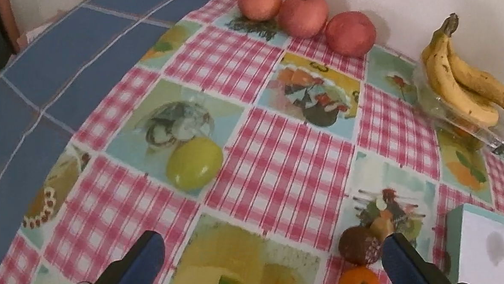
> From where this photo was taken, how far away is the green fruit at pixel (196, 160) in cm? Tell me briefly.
Estimated at 20.3 cm.
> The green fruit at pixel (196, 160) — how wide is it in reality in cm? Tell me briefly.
4.9 cm or so.
